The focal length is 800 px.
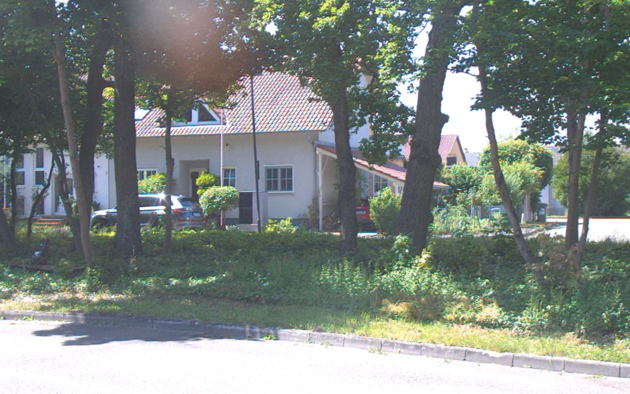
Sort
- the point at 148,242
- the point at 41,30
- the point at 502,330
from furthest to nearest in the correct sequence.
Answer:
the point at 148,242, the point at 41,30, the point at 502,330

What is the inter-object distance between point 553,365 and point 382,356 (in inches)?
67.5

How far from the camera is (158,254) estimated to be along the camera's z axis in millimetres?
18630

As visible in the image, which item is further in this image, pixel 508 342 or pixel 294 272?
pixel 294 272

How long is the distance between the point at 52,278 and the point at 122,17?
446cm

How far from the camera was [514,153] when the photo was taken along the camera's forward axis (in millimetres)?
45322

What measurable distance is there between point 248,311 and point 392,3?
4394 mm

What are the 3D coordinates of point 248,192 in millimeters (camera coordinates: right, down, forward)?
(-2770, -200, 33119)

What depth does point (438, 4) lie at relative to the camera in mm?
9779

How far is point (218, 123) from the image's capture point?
1452 inches

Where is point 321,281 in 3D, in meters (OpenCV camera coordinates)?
(0.09, 1.22, 12.12)

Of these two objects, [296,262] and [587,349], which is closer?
[587,349]

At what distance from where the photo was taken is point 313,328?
949cm

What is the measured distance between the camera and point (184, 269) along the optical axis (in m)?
14.7

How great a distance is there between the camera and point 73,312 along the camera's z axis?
1142 centimetres

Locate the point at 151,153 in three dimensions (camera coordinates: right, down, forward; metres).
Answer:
(-7.80, -1.97, 38.10)

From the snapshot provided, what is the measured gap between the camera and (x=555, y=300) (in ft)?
29.6

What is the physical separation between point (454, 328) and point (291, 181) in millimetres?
26576

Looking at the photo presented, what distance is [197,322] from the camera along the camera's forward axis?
10384mm

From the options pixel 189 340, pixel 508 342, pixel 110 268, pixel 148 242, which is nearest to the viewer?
pixel 508 342

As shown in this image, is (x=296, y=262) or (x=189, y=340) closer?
(x=189, y=340)

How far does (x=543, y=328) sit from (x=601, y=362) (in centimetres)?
142

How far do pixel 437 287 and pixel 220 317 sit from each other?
284cm
